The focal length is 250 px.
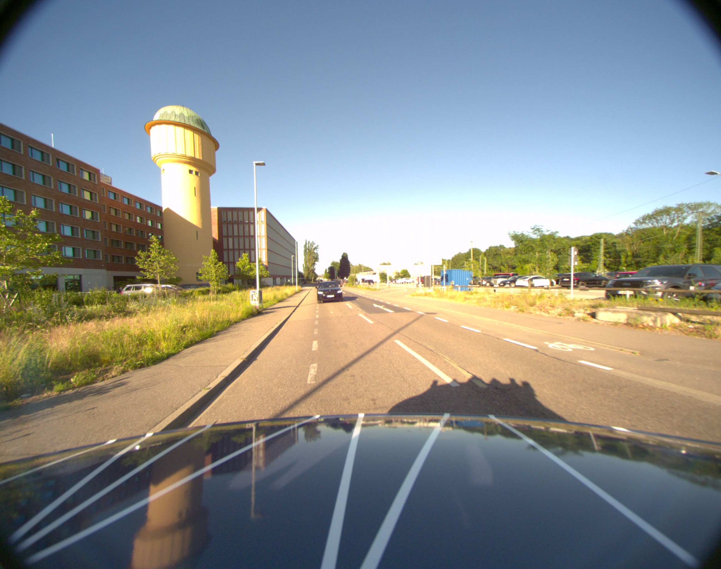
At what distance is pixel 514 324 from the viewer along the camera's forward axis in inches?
371

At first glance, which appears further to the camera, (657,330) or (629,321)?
(629,321)

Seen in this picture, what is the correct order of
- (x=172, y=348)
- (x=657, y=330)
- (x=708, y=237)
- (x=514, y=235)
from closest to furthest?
1. (x=172, y=348)
2. (x=657, y=330)
3. (x=514, y=235)
4. (x=708, y=237)

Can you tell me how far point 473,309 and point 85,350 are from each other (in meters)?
14.8

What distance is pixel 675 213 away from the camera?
7728 centimetres

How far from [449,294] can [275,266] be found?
62785 mm

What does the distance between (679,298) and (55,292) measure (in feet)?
85.6

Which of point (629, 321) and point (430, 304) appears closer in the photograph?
point (629, 321)

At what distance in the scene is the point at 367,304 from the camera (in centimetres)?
1779

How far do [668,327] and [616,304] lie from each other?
272 centimetres

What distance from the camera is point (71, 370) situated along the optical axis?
4973 mm

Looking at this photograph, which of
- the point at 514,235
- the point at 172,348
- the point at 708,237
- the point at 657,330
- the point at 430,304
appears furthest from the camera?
the point at 708,237

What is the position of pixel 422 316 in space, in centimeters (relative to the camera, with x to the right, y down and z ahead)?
(286, 137, 1200)

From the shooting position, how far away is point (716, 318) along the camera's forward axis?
20.0ft

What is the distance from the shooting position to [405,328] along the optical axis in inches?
350

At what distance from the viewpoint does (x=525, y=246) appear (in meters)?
13.9

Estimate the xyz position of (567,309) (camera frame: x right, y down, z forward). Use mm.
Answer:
(8372, 899, 10298)

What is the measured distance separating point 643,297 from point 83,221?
60.4m

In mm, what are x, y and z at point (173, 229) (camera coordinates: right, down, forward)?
(-37208, -11390, 49935)

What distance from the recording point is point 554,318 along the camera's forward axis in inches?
384

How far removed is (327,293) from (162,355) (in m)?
13.1

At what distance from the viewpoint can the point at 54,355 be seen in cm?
483

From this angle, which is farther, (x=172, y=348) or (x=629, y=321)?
(x=629, y=321)
